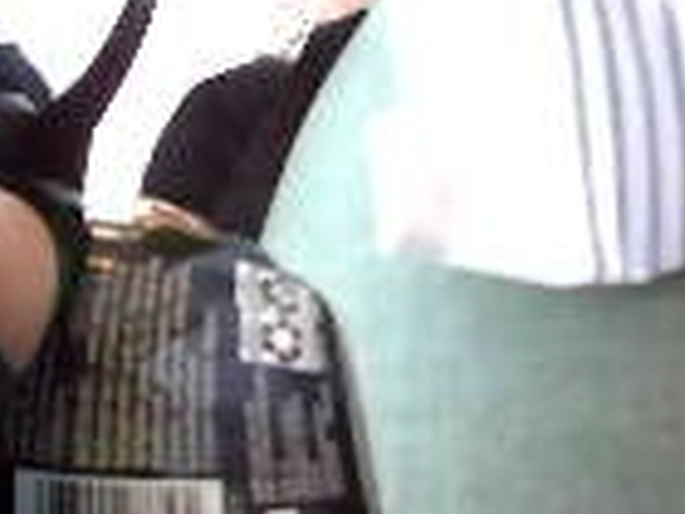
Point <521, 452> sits 13.1 cm from the camera.
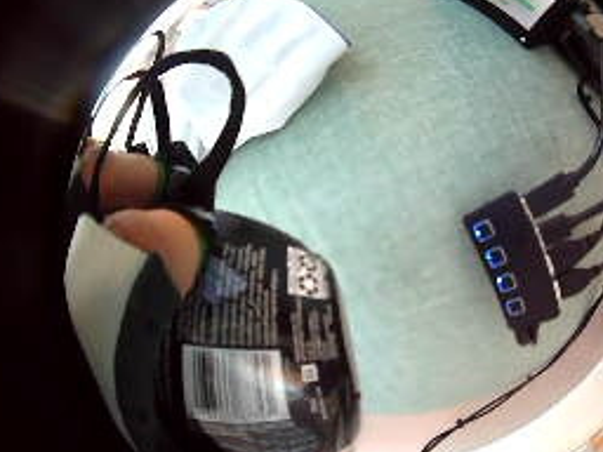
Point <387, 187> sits 11.9 cm from the camera.
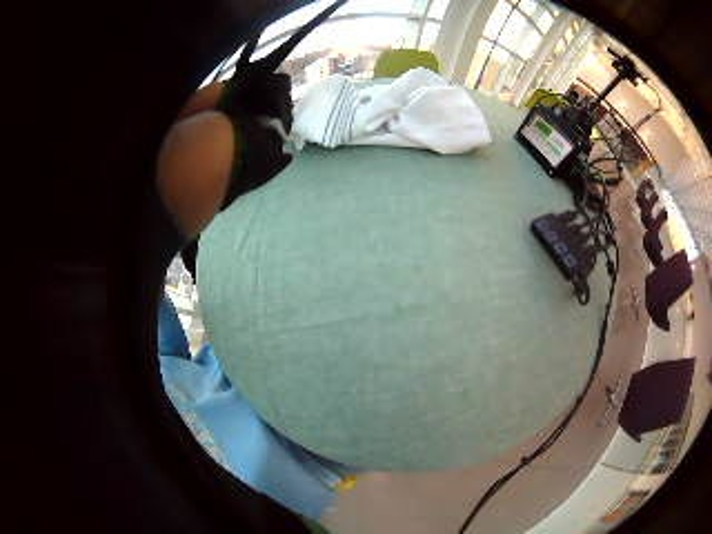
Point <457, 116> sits 19.3 cm from the camera.
